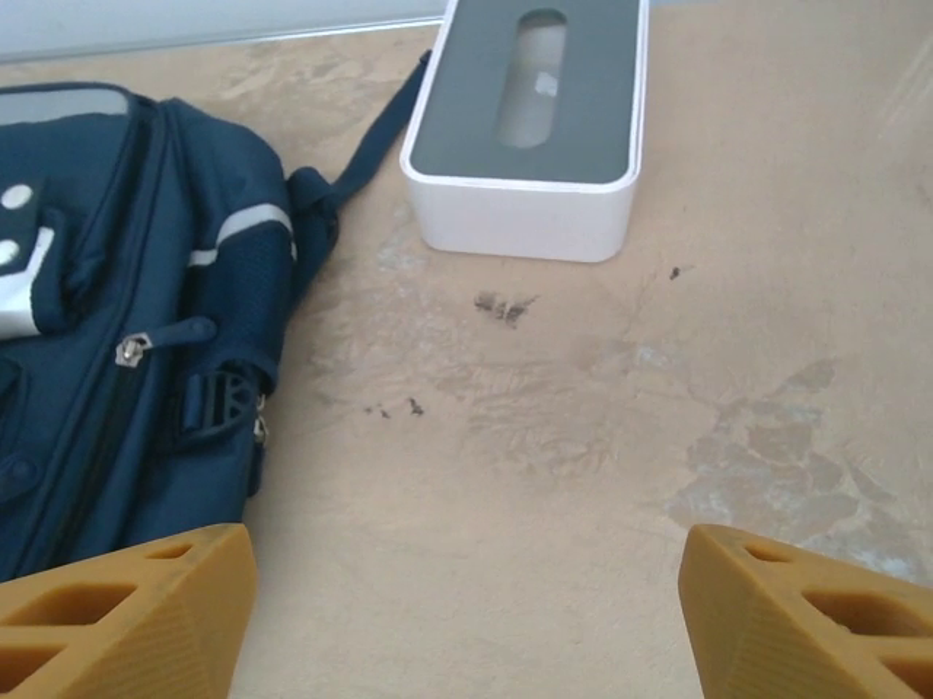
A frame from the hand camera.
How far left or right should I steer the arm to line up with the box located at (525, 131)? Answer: Right 3.0 centimetres.
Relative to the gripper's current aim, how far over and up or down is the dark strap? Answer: Left 6.7 centimetres and up 1.8 centimetres.
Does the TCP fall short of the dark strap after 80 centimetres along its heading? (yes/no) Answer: No.
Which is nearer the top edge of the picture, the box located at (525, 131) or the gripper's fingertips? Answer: The box located at (525, 131).
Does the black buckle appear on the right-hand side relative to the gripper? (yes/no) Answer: No.
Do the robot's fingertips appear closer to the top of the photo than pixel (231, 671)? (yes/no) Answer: Yes.
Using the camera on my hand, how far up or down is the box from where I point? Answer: Up 3.7 centimetres.
